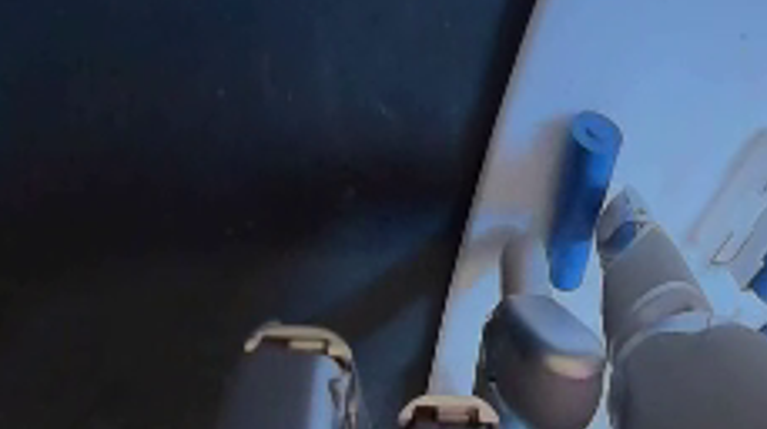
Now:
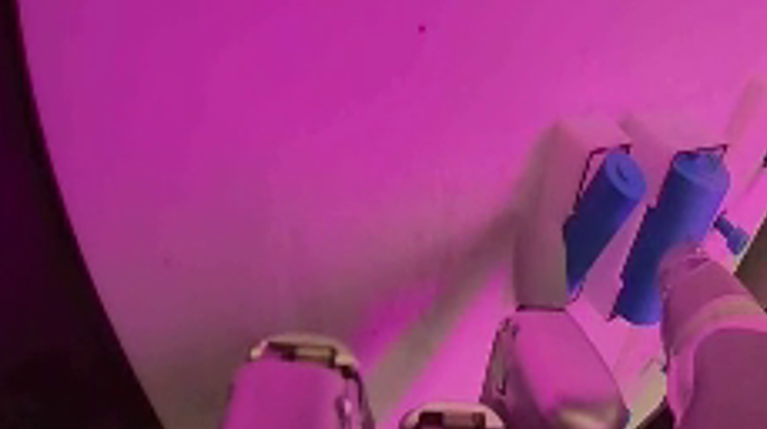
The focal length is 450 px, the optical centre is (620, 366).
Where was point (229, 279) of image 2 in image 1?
[577, 117]
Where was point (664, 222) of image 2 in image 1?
out of view
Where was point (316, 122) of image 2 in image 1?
[673, 52]
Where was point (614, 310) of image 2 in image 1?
[751, 282]
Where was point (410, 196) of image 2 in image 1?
[685, 130]
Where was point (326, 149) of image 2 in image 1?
[668, 71]
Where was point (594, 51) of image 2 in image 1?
out of view
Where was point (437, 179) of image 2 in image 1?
[701, 127]
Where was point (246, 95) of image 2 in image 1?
[655, 11]
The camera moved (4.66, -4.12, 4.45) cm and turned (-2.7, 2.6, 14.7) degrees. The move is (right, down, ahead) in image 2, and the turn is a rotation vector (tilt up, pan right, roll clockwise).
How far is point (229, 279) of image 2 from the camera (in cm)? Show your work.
In image 1: (577, 117)
Lens distortion: too large to triangulate
Depth ≈ 6.9 cm
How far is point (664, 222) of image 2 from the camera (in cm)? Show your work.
In image 1: out of view, so can't triangulate
Depth ≈ 15.2 cm
